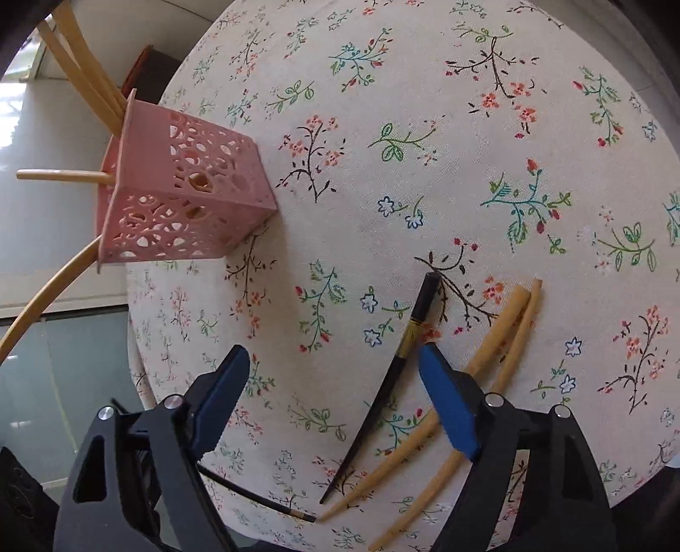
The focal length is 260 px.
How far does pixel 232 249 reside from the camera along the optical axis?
184 mm

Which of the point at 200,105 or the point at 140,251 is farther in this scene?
the point at 200,105

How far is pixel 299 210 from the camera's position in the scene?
14.9cm

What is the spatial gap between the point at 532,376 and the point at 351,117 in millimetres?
162

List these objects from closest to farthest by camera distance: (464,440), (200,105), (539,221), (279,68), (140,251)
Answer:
(464,440), (539,221), (140,251), (279,68), (200,105)

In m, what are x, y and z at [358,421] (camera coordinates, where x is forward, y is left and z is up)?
(0.136, -0.013, -0.081)

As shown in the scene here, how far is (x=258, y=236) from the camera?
168 mm

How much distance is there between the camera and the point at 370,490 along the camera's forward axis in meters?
0.135

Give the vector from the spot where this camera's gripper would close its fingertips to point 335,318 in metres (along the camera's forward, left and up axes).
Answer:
(0.011, 0.001, 0.016)

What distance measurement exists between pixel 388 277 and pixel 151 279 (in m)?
0.308

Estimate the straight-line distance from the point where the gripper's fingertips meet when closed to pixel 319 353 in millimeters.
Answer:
21

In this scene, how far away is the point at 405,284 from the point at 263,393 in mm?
131

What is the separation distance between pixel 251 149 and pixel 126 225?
0.337ft

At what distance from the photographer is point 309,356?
0.151 meters

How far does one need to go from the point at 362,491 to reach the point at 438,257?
0.162 metres

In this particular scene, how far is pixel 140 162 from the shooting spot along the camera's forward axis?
0.081 m

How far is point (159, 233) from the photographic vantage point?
0.115m

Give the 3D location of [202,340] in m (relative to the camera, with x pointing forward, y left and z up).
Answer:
(0.214, 0.122, -0.055)

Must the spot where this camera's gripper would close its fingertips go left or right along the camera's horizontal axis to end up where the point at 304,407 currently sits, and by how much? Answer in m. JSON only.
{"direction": "left", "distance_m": 0.022}

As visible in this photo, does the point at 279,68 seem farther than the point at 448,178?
Yes

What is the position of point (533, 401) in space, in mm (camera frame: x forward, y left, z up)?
(88, -93, -57)

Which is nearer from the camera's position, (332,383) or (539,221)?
(539,221)

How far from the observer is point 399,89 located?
0.111 meters

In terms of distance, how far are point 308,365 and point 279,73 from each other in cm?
21.4

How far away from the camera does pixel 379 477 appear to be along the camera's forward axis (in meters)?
0.130

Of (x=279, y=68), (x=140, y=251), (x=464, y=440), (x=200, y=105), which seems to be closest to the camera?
(x=464, y=440)

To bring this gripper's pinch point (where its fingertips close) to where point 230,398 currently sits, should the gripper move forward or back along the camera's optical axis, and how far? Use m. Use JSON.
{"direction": "back", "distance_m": 0.038}
